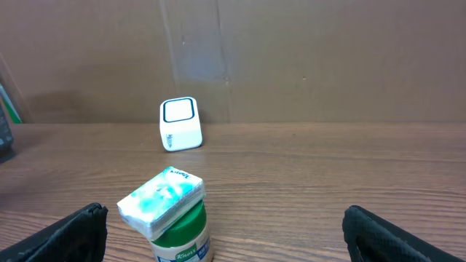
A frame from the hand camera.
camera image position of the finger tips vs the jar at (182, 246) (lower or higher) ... higher
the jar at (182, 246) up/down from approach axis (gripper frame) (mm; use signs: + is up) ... -131
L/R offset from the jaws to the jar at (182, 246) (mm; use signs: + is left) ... 49
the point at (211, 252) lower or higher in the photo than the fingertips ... lower
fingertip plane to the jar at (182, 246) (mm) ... 92
